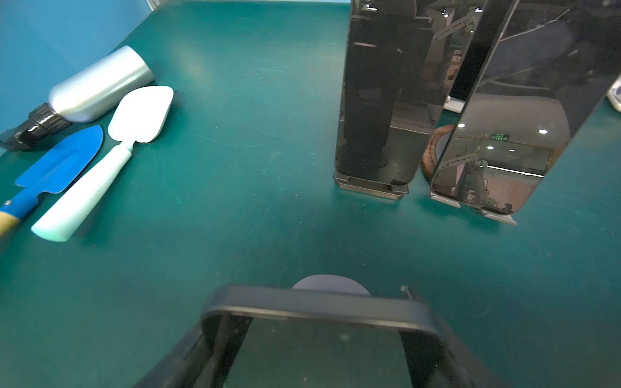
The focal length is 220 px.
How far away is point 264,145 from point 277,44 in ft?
0.67

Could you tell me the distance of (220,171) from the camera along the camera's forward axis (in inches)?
9.80

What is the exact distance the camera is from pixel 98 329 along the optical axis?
0.586 feet

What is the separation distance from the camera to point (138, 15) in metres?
0.45

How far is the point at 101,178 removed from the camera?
0.748 feet

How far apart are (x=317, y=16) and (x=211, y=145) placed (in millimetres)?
316

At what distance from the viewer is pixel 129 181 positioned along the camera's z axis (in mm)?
248

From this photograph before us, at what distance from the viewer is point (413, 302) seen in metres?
0.08

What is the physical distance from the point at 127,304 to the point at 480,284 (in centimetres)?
29.7

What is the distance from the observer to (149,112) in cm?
27.9

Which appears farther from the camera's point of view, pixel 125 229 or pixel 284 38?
pixel 284 38

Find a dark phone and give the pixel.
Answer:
(319, 303)

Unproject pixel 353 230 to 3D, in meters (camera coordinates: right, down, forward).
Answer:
(0.040, 0.045, 0.208)

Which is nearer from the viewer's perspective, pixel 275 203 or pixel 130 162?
pixel 275 203

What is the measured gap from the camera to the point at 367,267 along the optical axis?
0.19 metres

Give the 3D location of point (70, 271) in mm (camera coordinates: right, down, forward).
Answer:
(-225, 80, 202)

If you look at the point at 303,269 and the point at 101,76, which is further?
the point at 101,76

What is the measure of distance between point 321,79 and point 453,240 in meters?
0.25
